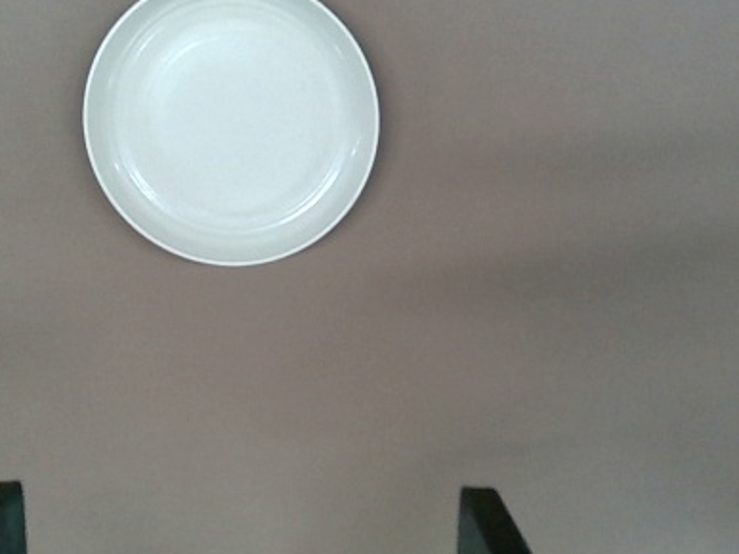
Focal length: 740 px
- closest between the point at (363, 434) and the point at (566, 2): The point at (566, 2)
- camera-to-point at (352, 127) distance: 51 centimetres
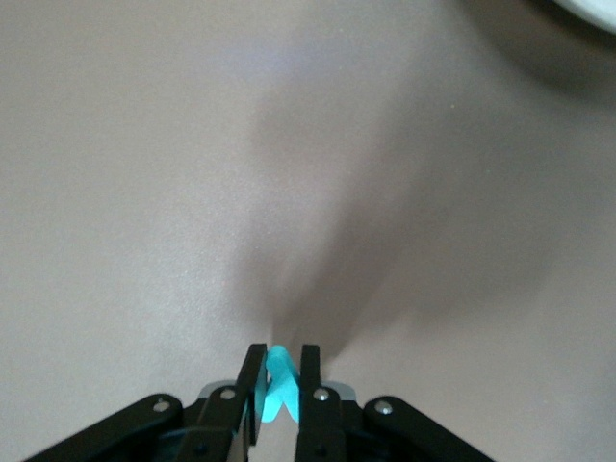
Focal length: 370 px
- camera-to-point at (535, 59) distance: 15 centimetres
